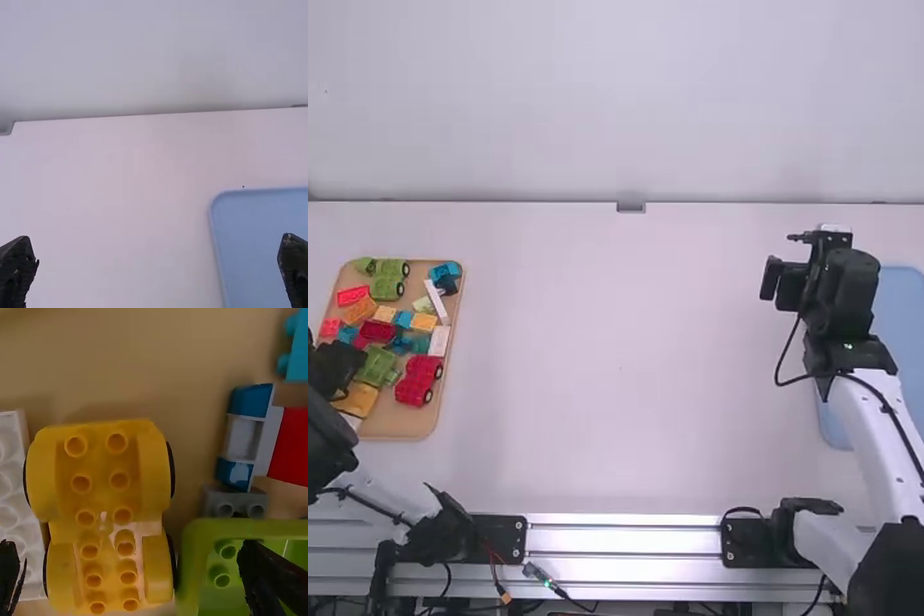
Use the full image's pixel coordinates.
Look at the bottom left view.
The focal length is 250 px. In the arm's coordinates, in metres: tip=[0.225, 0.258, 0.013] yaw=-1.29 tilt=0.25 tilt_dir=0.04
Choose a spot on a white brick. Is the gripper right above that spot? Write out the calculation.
White brick: pixel (0, 500)
Where the gripper would land: (123, 534)
Offset right in the picture: about -0.055 m
Offset up in the picture: about 0.014 m
Picture right, in the arm's axes = (cos(yaw), sin(yaw)) = (cos(-1.29), sin(-1.29)) = (0.277, -0.961)
Picture up, in the arm's axes = (-sin(yaw), cos(yaw)) = (0.961, 0.277)
Move = offset right * picture right + offset up * picture up = -0.055 * (0.277, -0.961) + 0.014 * (0.961, 0.277) = (-0.002, 0.057) m
New position = tip + move = (0.225, 0.258) + (-0.002, 0.057) = (0.223, 0.315) m
Distance to move = sqrt((-0.002)^2 + 0.057^2) = 0.057 m
Lined up (within 0.02 m)? 0.057 >= 0.02, so no
